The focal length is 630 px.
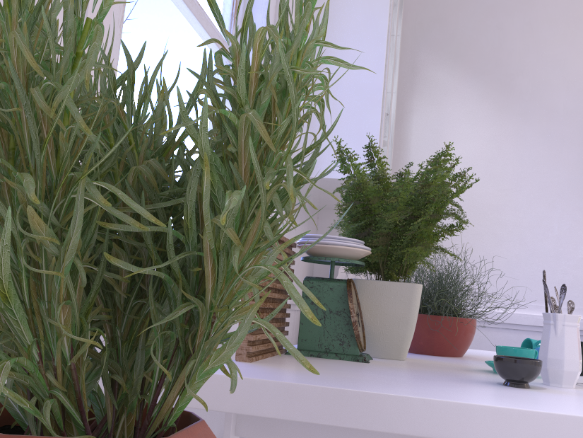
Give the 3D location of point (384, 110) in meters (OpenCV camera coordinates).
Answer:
(0.37, -0.44, 2.53)

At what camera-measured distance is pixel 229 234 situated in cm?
24

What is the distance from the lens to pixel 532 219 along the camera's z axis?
324 centimetres

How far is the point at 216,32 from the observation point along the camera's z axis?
210cm

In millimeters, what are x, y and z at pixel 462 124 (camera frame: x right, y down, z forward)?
(930, -511, 3393)

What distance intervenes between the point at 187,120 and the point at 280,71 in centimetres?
5

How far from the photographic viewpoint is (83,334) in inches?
9.2

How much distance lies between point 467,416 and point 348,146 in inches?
71.7

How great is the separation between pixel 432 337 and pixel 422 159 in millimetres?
1897

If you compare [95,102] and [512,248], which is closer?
[95,102]

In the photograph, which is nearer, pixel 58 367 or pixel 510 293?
pixel 58 367

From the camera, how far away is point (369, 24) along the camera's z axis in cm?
259

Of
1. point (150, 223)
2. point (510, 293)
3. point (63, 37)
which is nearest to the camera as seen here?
point (63, 37)

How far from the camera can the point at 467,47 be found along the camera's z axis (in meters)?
3.45

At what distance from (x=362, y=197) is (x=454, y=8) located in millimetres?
2498

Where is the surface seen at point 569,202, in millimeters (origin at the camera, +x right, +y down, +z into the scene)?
(1441, -84, 3223)

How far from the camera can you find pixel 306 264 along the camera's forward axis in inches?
127

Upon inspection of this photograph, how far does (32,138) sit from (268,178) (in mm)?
85

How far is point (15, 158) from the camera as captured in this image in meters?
0.23

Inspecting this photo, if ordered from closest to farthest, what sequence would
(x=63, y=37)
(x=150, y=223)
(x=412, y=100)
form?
(x=63, y=37), (x=150, y=223), (x=412, y=100)

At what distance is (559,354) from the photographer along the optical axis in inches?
43.4

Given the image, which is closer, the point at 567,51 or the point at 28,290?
the point at 28,290

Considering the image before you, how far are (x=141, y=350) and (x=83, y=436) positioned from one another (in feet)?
0.17
